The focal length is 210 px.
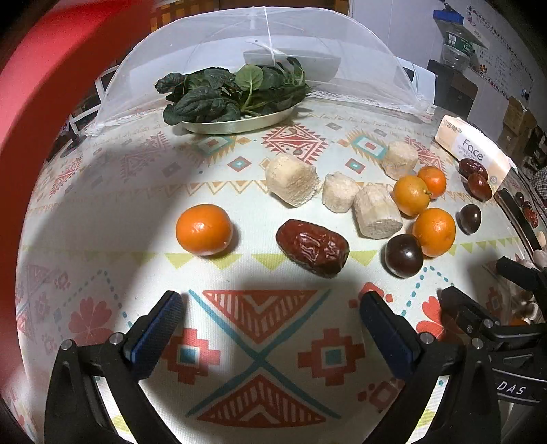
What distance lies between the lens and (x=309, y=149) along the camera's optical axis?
0.206 metres

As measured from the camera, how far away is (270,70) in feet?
0.657

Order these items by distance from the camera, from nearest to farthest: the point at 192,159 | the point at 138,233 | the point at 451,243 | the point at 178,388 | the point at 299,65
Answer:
the point at 178,388 < the point at 451,243 < the point at 138,233 < the point at 192,159 < the point at 299,65

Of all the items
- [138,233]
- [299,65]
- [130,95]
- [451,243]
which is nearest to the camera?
[451,243]

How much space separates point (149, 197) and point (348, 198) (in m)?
0.168

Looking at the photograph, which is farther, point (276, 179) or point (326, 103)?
point (326, 103)

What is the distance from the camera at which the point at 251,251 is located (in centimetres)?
13.4

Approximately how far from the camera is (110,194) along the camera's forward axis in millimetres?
172

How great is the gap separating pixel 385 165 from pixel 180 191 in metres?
0.197

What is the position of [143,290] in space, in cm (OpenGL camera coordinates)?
(-8.4, -3.9, -11.5)

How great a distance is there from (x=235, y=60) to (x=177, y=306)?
47.2cm

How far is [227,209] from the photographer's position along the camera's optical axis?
0.510 ft

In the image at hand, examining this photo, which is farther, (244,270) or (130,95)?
(130,95)

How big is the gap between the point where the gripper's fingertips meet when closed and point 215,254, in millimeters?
42

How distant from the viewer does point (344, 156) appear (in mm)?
200

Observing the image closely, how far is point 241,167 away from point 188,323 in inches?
5.44

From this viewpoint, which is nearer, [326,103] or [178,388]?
[178,388]

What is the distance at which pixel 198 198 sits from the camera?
0.163 metres

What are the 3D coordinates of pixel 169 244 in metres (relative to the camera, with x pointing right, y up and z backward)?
(-0.073, -0.009, -0.137)

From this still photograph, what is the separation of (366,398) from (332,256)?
85 mm

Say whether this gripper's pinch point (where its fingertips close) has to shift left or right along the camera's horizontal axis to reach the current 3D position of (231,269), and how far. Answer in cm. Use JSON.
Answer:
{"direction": "left", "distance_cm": 2.5}

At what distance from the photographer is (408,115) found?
0.311 m

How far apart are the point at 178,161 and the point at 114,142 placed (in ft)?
0.587

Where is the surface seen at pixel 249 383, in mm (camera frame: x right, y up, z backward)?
(-11, -78, -87)

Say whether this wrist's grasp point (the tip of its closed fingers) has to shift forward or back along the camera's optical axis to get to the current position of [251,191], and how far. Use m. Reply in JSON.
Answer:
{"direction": "forward", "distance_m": 0.036}

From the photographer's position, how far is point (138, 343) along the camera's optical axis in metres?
0.063

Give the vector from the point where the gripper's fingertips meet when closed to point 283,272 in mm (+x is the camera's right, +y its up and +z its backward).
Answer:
(7, 10, 5)
